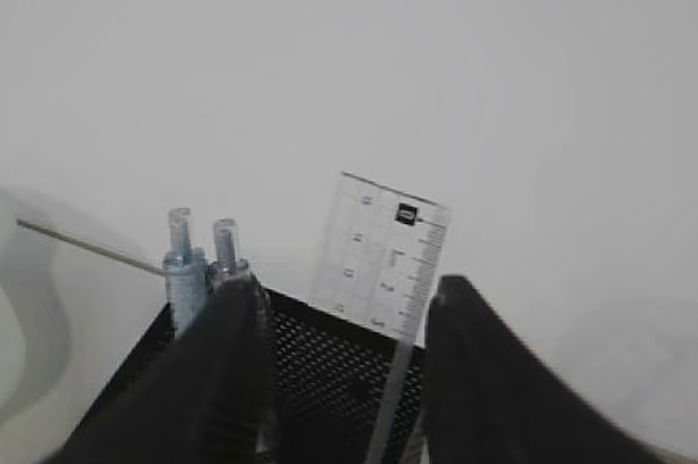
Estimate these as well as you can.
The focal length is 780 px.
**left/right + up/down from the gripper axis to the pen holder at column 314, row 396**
left: 0.6 cm, down: 7.5 cm

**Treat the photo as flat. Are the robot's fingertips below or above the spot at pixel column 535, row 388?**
above

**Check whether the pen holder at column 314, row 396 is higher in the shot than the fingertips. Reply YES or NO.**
NO

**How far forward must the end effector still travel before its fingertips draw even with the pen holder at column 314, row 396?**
6.0 cm

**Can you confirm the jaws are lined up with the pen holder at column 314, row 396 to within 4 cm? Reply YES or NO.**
NO

